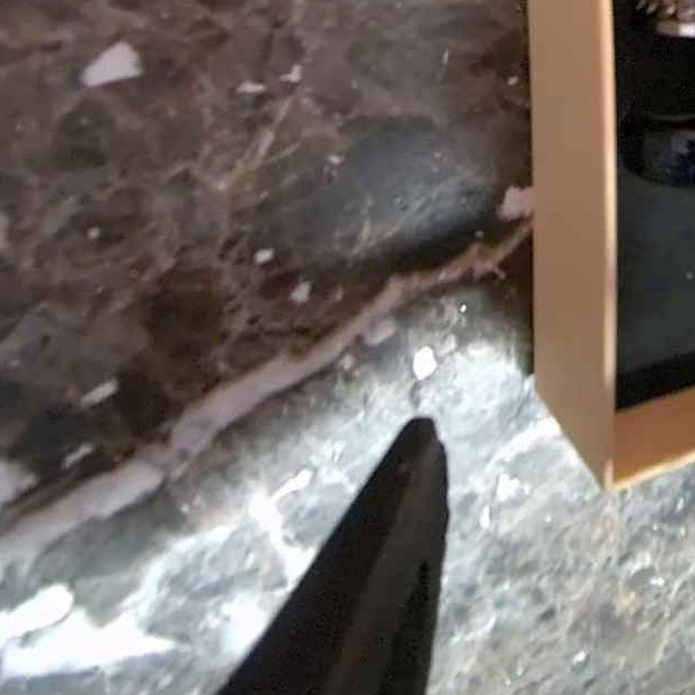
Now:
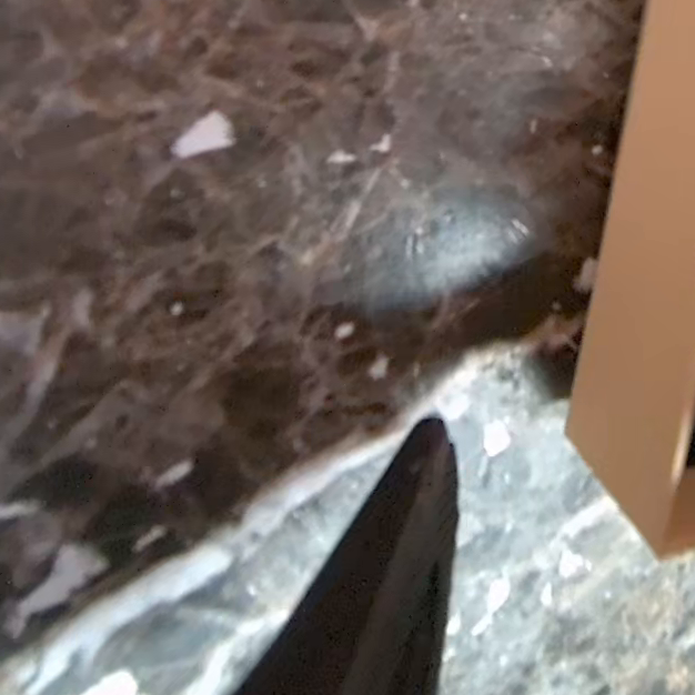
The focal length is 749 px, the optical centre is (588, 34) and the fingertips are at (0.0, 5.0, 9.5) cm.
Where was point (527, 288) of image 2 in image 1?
[449, 215]
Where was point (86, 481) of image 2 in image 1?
[11, 399]
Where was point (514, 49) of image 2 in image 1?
out of view
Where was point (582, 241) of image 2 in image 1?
[503, 170]
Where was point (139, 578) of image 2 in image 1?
[69, 494]
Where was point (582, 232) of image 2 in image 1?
[503, 162]
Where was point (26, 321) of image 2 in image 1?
out of view
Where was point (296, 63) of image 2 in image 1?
out of view
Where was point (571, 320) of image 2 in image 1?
[496, 248]
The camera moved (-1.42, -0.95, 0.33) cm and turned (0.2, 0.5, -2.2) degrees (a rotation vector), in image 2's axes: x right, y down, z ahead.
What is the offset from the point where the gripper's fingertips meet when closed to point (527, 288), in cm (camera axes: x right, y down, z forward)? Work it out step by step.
Same point in image 1: (449, 215)
Lens distortion: small
Corrected for the turn = (449, 215) rotated by (-0.2, -0.5, 2.2) degrees = (435, 212)
Parallax in x = 435 - 527 = -92 px
Pixels from centre = 435 - 588 = -153 px
Depth = (focal length * move right - pixels from centre * move ahead) / parallax = (749 * (-1.42) - (-153) * 0.33) / (-92) = (-1063.58 - (-50.49)) / (-92) = -1013.09 / (-92) = 11.0 cm
Right of the camera ≈ -0.9 cm
Down from the camera ≈ 3.5 cm
From the fingertips = (right, down, depth) - fingertips = (-0.9, 3.5, 11.0) - (0.0, 5.0, 9.5) = (-0.9, -1.5, 1.5) cm
Would the fingertips close on that exact spot? no
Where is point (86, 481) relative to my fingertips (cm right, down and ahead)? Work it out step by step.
Same point in image 1: (11, 399)
Lens distortion: small
Corrected for the turn = (11, 399) rotated by (-0.2, -0.5, 2.2) degrees = (-14, 382)
Parallax in x = -14 - 86 = -100 px
Pixels from centre = -14 - 588 = -602 px
Depth = (focal length * move right - pixels from centre * move ahead) / parallax = (749 * (-1.42) - (-602) * 0.33) / (-100) = (-1063.58 - (-198.66)) / (-100) = -864.92 / (-100) = 8.6 cm
Right of the camera ≈ -5.8 cm
Down from the camera ≈ 4.8 cm
From the fingertips = (right, down, depth) - fingertips = (-5.8, 4.8, 8.6) - (0.0, 5.0, 9.5) = (-5.8, -0.2, -0.9) cm
Would the fingertips close on that exact spot? no
